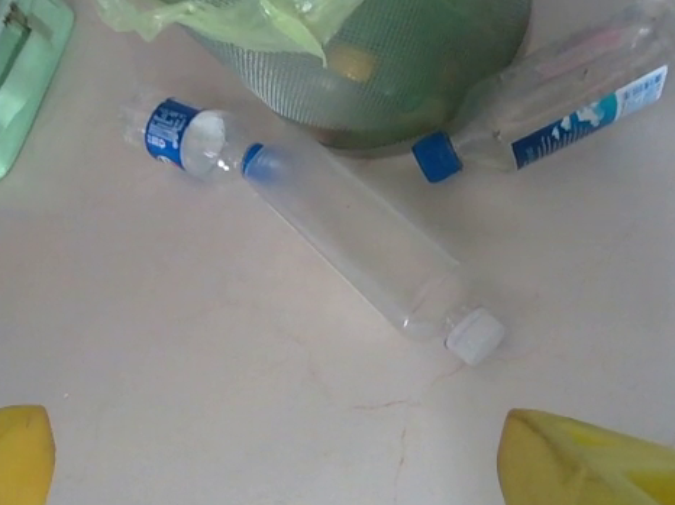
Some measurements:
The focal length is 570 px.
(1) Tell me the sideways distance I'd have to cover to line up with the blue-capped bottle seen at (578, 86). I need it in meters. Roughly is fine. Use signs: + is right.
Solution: 0.18
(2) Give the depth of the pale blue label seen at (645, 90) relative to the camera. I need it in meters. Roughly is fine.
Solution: 0.33
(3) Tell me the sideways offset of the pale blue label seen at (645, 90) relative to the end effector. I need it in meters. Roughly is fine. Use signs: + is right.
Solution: 0.21
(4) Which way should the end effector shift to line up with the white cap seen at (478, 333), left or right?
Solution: right
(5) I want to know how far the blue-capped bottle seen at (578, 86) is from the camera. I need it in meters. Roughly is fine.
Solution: 0.33
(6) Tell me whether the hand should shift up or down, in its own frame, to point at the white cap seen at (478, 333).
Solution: down
